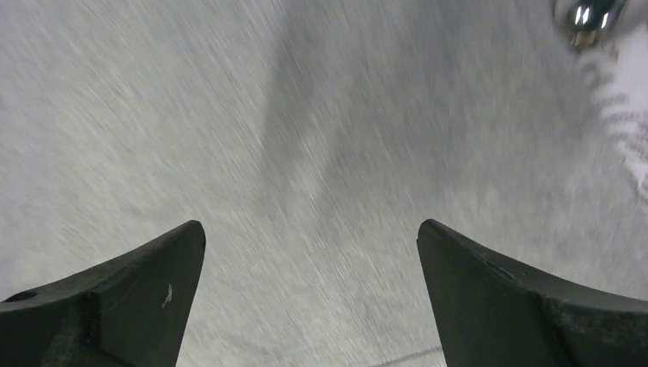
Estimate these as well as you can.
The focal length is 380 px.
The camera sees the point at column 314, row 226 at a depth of 20.8 cm.
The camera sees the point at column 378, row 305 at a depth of 20.9 cm.
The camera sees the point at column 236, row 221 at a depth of 22.4 cm.
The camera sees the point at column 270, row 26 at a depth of 18.2 cm.
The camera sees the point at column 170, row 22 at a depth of 20.0 cm.
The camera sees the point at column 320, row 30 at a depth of 17.5 cm.
